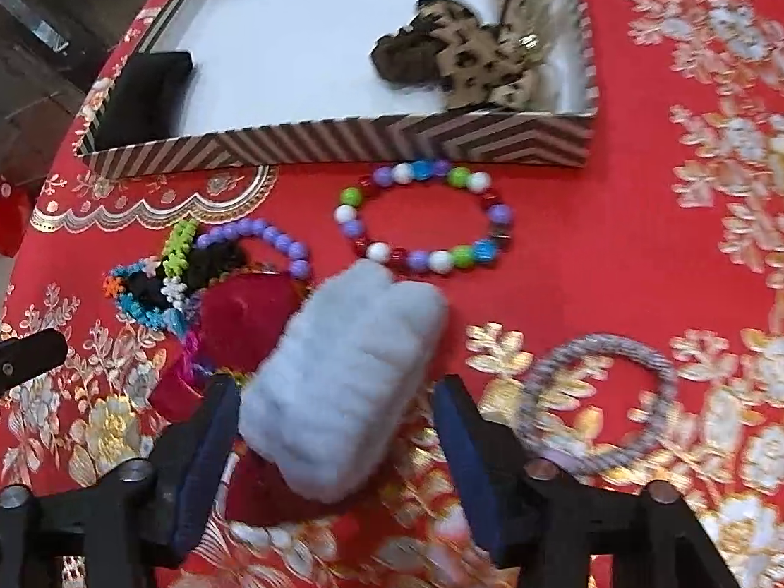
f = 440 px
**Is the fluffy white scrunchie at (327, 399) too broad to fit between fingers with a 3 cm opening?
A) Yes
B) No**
A

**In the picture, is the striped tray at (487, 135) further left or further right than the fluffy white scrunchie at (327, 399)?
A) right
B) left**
A

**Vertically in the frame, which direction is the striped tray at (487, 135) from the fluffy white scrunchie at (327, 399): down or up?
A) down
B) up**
B

